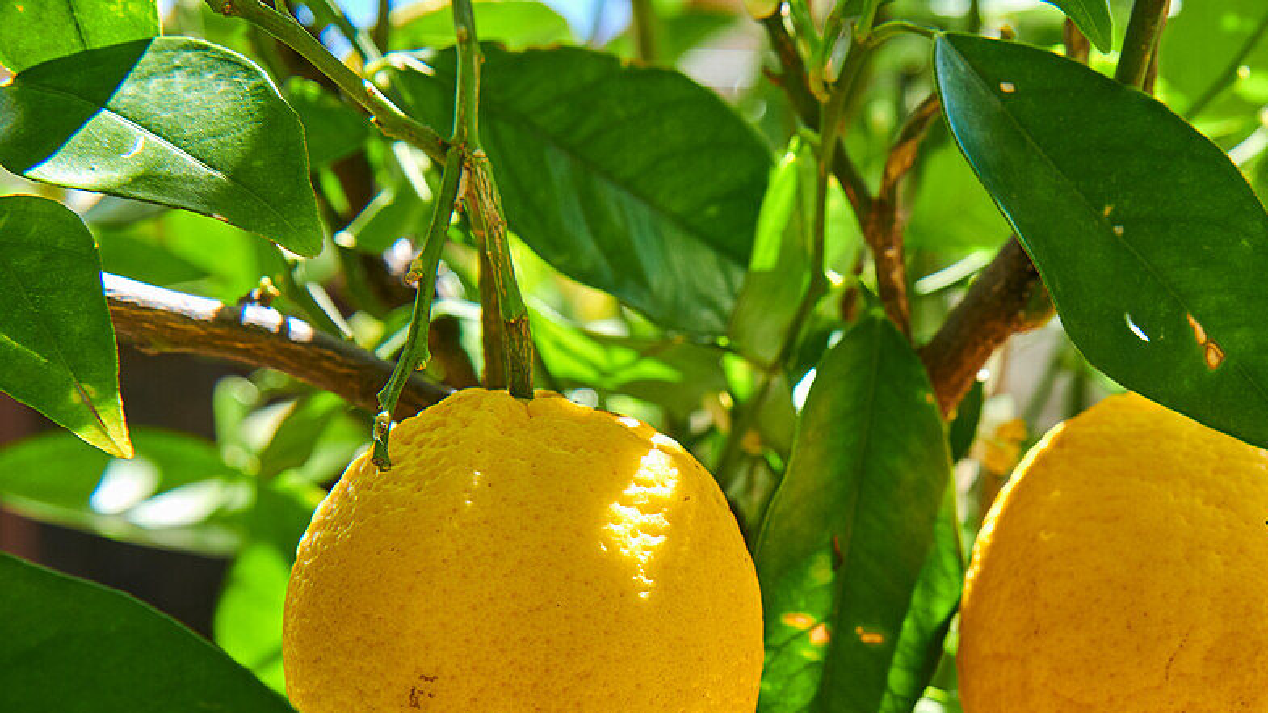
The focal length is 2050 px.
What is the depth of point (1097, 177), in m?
0.299
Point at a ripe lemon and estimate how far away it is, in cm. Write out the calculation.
Position in the image: (527, 632)
Endpoints: (285, 611), (761, 650)
Span in the image = sqrt((761 - 285)^2 + (650 - 611)^2) = 478 px
Physical span ≈ 6.8 cm
Depth = focal length * physical span / span in the image = 2050 * 6.8 / 478 = 29.2 cm
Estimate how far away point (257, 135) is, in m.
0.284
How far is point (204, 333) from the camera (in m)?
0.322
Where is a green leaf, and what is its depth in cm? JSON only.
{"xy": [855, 573], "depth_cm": 33.3}
